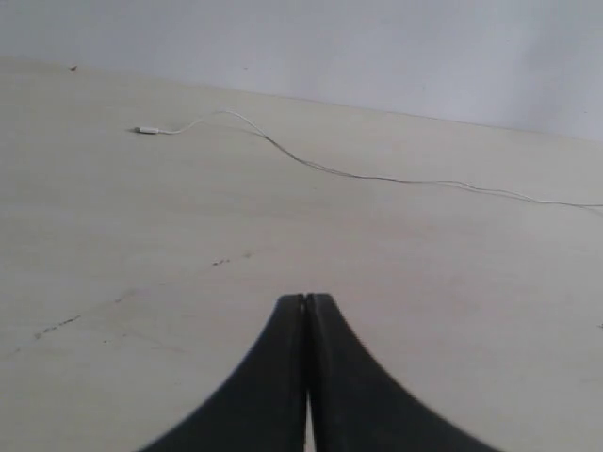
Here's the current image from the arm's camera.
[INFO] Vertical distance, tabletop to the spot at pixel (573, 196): 0 mm
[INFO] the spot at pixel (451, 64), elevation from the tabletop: 81 mm
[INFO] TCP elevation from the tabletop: 170 mm
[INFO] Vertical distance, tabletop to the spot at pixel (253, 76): 24 mm
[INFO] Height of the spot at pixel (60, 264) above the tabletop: 0 mm
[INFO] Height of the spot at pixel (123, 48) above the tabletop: 36 mm
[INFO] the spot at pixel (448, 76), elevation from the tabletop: 65 mm
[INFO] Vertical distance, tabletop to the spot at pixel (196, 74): 15 mm
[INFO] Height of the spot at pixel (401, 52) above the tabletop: 87 mm
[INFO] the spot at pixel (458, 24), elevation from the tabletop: 133 mm
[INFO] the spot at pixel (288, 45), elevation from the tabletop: 73 mm
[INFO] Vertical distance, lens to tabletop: 264 mm
